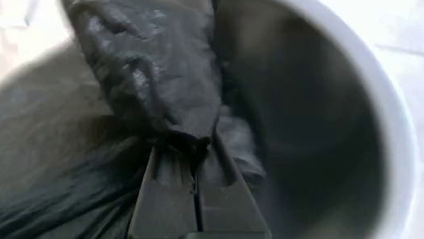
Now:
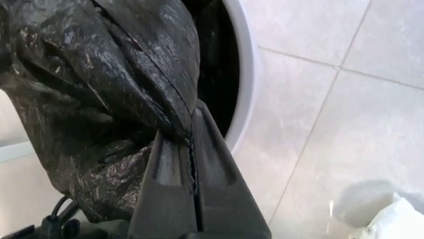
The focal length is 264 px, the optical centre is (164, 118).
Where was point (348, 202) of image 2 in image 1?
out of view
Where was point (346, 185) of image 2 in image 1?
out of view
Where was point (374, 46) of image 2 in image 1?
out of view
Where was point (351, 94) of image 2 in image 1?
out of view
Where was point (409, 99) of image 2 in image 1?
out of view
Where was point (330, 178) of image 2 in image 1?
out of view
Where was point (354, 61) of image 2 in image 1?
out of view
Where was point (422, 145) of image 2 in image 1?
out of view
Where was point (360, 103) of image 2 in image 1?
out of view
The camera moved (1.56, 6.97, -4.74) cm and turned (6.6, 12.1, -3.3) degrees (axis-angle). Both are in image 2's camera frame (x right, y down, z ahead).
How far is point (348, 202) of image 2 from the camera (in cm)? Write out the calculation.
Match in image 1: out of view, so can't triangulate
Depth by eye ≈ 44.2 cm
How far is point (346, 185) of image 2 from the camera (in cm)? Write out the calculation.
Match in image 1: out of view, so can't triangulate
Depth by eye ≈ 44.3 cm
